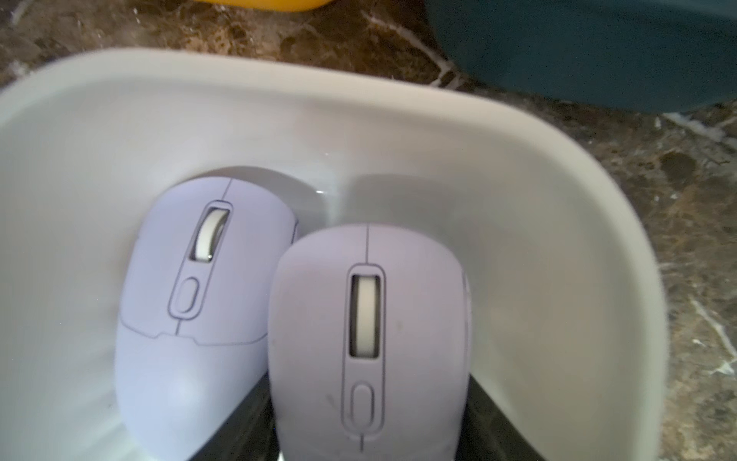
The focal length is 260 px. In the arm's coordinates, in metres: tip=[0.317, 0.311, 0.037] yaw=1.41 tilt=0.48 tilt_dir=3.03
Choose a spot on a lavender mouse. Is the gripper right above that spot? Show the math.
Lavender mouse: pixel (366, 338)
Where the gripper would land: (368, 377)
Gap right in the picture ≈ 0.000 m
Gap up in the picture ≈ 0.025 m
Picture right, in the arm's axes = (cos(yaw), sin(yaw)) = (cos(1.41), sin(1.41)) = (0.160, 0.987)
Picture up, in the arm's axes = (-sin(yaw), cos(yaw)) = (-0.987, 0.160)
Move = gap right × picture right + gap up × picture up = 0.000 × (0.160, 0.987) + 0.025 × (-0.987, 0.160) = (-0.025, 0.004) m
New position = tip + move = (0.317, 0.311) + (-0.025, 0.004) = (0.292, 0.315) m
Length of the move = √((-0.025)² + 0.004²) = 0.025 m
Lined up (within 0.02 m)? 0.025 ≥ 0.02, so no
